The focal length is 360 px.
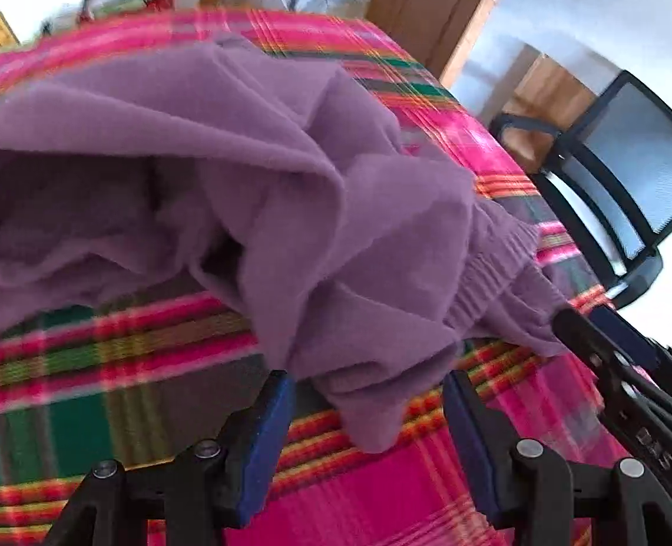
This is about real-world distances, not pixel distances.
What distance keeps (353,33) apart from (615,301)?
71.7 cm

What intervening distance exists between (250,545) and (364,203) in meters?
0.160

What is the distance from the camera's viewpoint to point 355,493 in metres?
0.147

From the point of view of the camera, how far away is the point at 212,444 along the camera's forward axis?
0.077m

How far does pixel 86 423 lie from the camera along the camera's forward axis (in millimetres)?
132

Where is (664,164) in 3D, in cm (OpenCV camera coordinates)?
(85.7, -30.2, 62.7)

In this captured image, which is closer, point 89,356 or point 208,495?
point 208,495

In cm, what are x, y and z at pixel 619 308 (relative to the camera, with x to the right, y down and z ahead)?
(58.9, 7.0, 58.1)

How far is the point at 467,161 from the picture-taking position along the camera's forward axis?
321mm

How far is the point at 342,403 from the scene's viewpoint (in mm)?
153

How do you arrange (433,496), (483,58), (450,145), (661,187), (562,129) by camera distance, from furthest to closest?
(483,58)
(562,129)
(661,187)
(450,145)
(433,496)

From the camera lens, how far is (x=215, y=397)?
0.520 feet

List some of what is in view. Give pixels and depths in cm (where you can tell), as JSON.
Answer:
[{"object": "pink plaid cloth", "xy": [373, 536], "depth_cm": 13.6}, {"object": "purple garment", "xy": [167, 165]}]

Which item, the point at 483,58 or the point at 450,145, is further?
the point at 483,58

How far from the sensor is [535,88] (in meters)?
0.962

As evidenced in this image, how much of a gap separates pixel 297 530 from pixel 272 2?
1809 mm

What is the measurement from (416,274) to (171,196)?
0.129 meters

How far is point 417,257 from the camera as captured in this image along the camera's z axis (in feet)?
0.519
